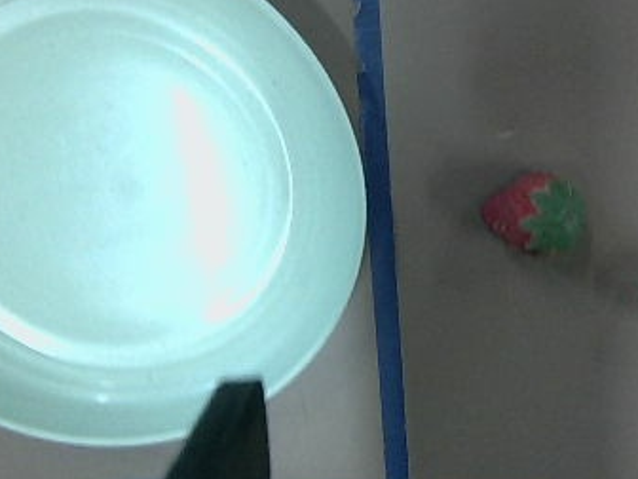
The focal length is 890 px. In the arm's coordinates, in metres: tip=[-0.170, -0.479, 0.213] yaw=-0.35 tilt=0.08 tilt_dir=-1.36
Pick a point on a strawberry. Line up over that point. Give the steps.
Strawberry: at (538, 213)
Where the gripper would land: (474, 160)
Gap right in the image ≈ 0.021 m
Gap up in the image ≈ -0.013 m
Image right, in the arm's axes = (cos(yaw), sin(yaw)) = (cos(-0.35), sin(-0.35)) = (0.939, -0.343)
Image up, in the arm's axes = (-sin(yaw), cos(yaw)) = (0.343, 0.939)
Move = gap right × image right + gap up × image up = 0.021 × (0.939, -0.343) + (-0.013) × (0.343, 0.939) = (0.015, -0.019) m
Goal = tip + move = (-0.170, -0.479) + (0.015, -0.019) = (-0.155, -0.498) m
Distance to move = √(0.015² + (-0.019)²) = 0.024 m
Lined up before the move (within 0.02 m)? 0.024 ≥ 0.02, so no
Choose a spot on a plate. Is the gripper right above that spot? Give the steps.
Plate: at (99, 210)
Where the gripper would land: (474, 160)
Gap right in the image ≈ -0.143 m
Gap up in the image ≈ -0.014 m
Image right, in the arm's axes = (cos(yaw), sin(yaw)) = (cos(-0.35), sin(-0.35)) = (0.939, -0.343)
Image up, in the arm's axes = (-sin(yaw), cos(yaw)) = (0.343, 0.939)
Move = gap right × image right + gap up × image up = -0.143 × (0.939, -0.343) + (-0.014) × (0.343, 0.939) = (-0.139, 0.036) m
Goal = tip + move = (-0.170, -0.479) + (-0.139, 0.036) = (-0.309, -0.443) m
Distance to move = √((-0.139)² + 0.036²) = 0.144 m
Lined up (within 0.02 m)? 0.144 ≥ 0.02, so no
